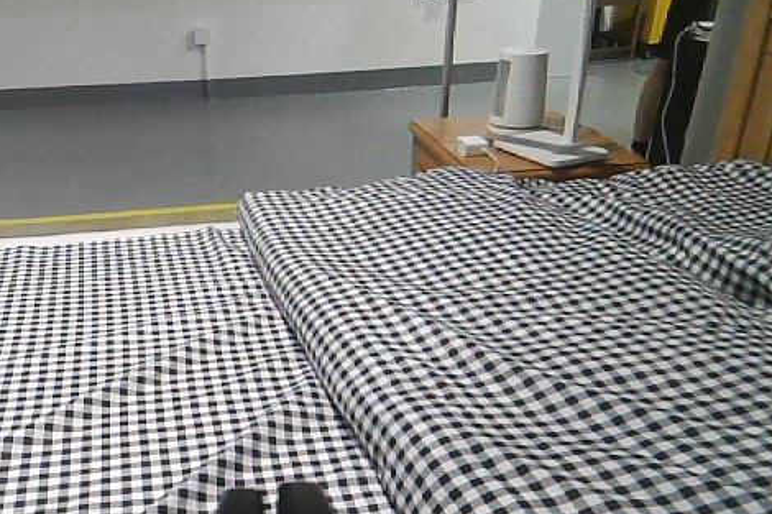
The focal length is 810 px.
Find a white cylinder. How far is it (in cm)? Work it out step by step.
Location: (524, 64)
Endpoints: (515, 129), (527, 48)
Apparent span = sqrt((527 - 515)^2 + (129 - 48)^2) = 82 px
Real span: about 18.4 cm
Depth = focal length * real span / apparent span = 810 * 18.4 / 82 = 181.8 cm
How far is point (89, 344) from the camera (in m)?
1.091
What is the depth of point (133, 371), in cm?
101.9
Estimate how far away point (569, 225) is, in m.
1.186
